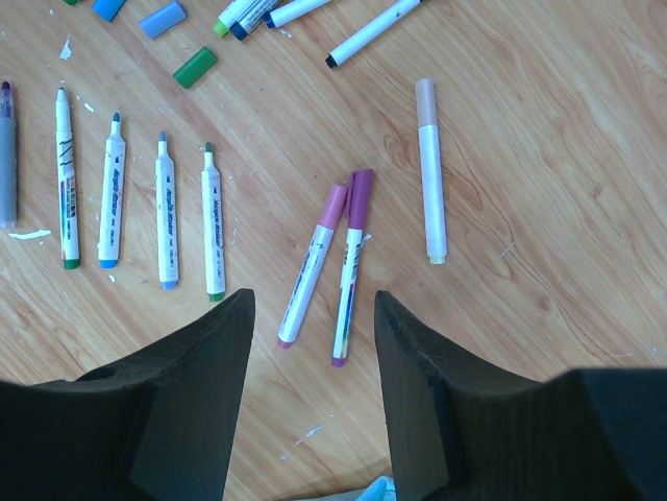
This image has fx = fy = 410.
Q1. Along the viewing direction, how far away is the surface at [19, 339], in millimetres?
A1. Approximately 316 mm.

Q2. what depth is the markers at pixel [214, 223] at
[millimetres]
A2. Approximately 285 mm.

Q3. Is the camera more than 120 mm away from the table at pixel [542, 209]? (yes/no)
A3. Yes.

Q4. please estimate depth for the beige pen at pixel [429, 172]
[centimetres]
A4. Approximately 26.9 cm.

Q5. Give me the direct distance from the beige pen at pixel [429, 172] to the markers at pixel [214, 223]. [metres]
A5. Approximately 0.152 m.

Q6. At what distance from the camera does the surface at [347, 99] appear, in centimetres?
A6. Approximately 27.8 cm.

